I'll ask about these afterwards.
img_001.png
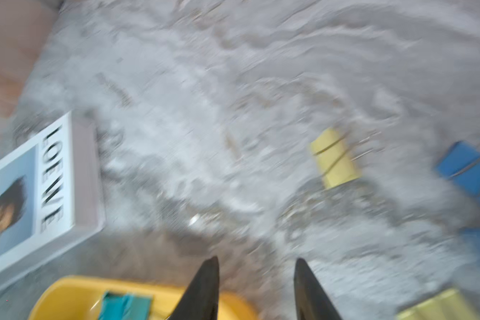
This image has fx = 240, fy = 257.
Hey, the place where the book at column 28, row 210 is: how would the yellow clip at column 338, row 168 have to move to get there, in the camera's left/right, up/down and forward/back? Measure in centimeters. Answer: left by 40.5cm, then down by 6.5cm, then forward by 7.4cm
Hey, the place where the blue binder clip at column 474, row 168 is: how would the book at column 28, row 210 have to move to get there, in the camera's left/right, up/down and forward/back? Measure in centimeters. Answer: right by 51.7cm, then up by 7.0cm, then back by 11.3cm
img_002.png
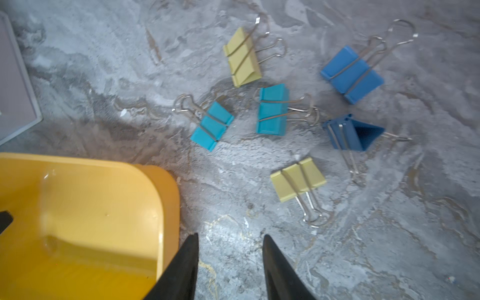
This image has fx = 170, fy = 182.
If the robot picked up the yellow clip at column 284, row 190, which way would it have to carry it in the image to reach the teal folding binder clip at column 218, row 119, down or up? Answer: up
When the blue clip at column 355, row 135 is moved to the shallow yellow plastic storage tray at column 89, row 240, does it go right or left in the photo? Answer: left
